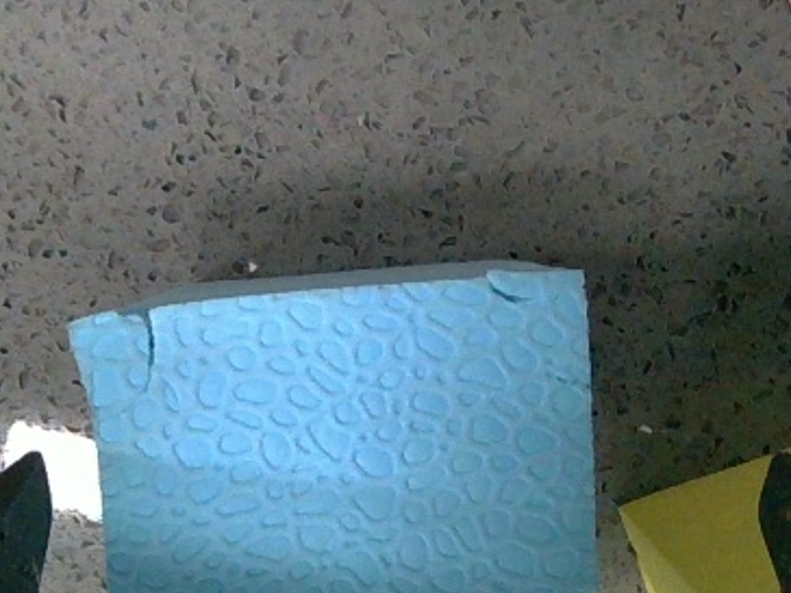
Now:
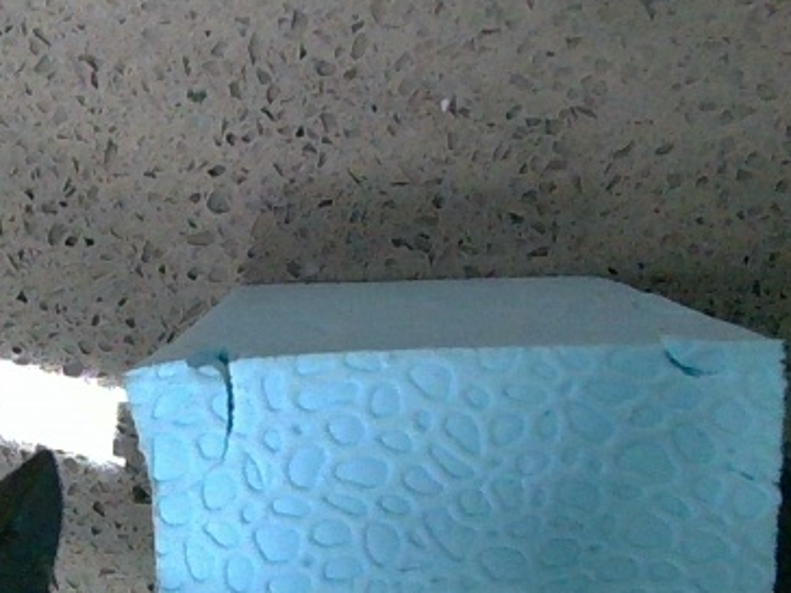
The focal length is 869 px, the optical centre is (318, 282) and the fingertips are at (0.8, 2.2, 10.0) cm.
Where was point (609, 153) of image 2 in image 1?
[503, 153]
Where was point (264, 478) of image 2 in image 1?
[179, 401]
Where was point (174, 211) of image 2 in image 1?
[134, 223]
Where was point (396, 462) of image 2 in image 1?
[283, 382]
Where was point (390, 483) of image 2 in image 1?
[278, 399]
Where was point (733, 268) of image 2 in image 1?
[618, 246]
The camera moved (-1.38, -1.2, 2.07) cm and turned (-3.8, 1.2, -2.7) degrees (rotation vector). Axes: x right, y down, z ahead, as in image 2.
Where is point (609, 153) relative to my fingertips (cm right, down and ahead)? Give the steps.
Match in image 1: (503, 153)
Lens distortion: small
Corrected for the turn = (503, 153) rotated by (3.8, -1.2, 2.7) degrees = (493, 103)
Parallax in x = 493 − 609 = -116 px
Pixels from centre = 493 − 318 = 175 px
Depth = (focal length × move right − pixels from centre × move ahead) / parallax = (869 × (-1.38) − 175 × 2.07) / (-116) = (-1199.22 − 362.25) / (-116) = -1561.47 / (-116) = 13.5 cm
Right of the camera = (x − centre x) × depth / focal length = (609 − 318) × 13.5 / 869 = 4.5 cm
Down from the camera = (y − centre y) × depth / focal length = (153 − 282) × 13.5 / 869 = -2.0 cm
Offset = (right, down, depth) − fingertips = (4.5, -2.0, 13.5) − (0.8, 2.2, 10.0) = (3.7, -4.2, 3.5) cm
Between the fingers? no
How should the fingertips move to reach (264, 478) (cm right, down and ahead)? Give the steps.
Match in image 1: (179, 401)
Lens distortion: small
Corrected for the turn = (179, 401) rotated by (3.8, -1.2, 2.7) degrees = (157, 336)
Parallax in y = 336 − 478 = -142 px
Pixels from centre = 336 − 282 = 54 px
Depth = (focal length × move down − pixels from centre × move ahead) / parallax = (869 × (-1.2) − 54 × 2.07) / (-142) = (-1042.8 − 111.78) / (-142) = -1154.58 / (-142) = 8.1 cm
Right of the camera = (x − centre x) × depth / focal length = (264 − 318) × 8.1 / 869 = -0.5 cm
Down from the camera = (y − centre y) × depth / focal length = (478 − 282) × 8.1 / 869 = 1.8 cm
Offset = (right, down, depth) − fingertips = (-0.5, 1.8, 8.1) − (0.8, 2.2, 10.0) = (-1.3, -0.4, -1.9) cm
Between the fingers? maybe
